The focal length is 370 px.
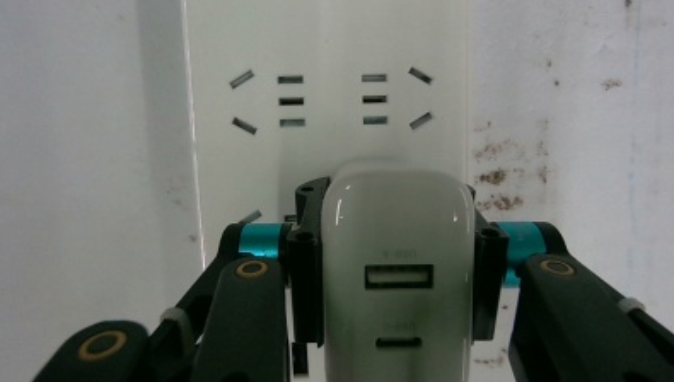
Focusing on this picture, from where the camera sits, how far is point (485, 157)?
0.15 metres

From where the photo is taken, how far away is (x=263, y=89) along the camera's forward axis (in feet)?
0.36

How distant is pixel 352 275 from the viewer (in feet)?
0.25

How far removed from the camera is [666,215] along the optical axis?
154 mm

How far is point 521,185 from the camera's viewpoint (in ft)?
0.48

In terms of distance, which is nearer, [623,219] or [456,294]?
[456,294]

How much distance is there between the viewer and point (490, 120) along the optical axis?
144 mm

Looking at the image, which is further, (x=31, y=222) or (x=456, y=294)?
(x=31, y=222)

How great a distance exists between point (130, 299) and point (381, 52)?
0.13 m

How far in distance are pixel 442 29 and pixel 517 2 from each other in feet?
0.17

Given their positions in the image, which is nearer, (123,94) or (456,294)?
(456,294)

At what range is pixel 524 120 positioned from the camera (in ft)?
0.47

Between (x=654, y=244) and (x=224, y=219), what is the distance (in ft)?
0.57

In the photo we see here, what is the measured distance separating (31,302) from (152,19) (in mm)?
115

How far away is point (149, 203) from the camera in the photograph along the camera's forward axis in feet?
0.46

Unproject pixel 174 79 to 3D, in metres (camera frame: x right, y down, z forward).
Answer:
(-0.059, -0.041, 0.135)

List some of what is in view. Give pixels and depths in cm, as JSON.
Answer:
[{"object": "white USB charger", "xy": [398, 282], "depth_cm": 7.6}]

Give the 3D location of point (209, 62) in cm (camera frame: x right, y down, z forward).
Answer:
(-3.7, -3.8, 10.8)
